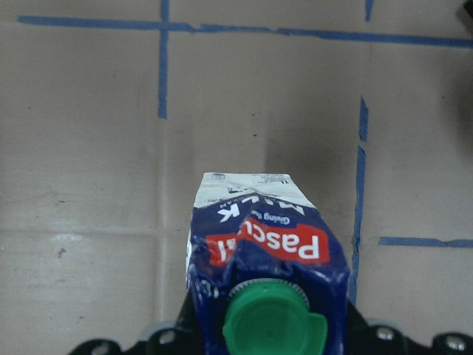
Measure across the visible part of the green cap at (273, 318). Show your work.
Physical size ≈ 3.5 cm
Endpoints: (225, 318), (324, 318)
Apparent size = 324 - 225 = 99 px
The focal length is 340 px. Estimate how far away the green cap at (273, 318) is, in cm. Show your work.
Distance = focal length * physical size / apparent size = 340 * 3.5 / 99 = 12.0 cm
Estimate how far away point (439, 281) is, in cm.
42.2
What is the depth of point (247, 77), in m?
0.394
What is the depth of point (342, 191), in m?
0.409
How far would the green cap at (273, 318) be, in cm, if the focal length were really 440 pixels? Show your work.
Distance = focal length * physical size / apparent size = 440 * 3.5 / 99 = 15.6 cm
